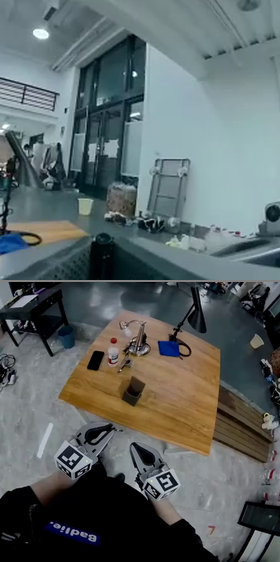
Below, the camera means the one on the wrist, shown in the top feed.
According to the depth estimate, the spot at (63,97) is 19.4 feet from the camera.
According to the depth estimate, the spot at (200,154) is 9.4 feet from the camera.
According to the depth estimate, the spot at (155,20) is 6.6 feet from the camera.
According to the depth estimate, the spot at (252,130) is 8.1 feet from the camera.
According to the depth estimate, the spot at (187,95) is 10.3 feet from the camera.
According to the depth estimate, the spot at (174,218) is 9.0 feet from the camera.
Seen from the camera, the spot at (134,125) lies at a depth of 14.2 feet.
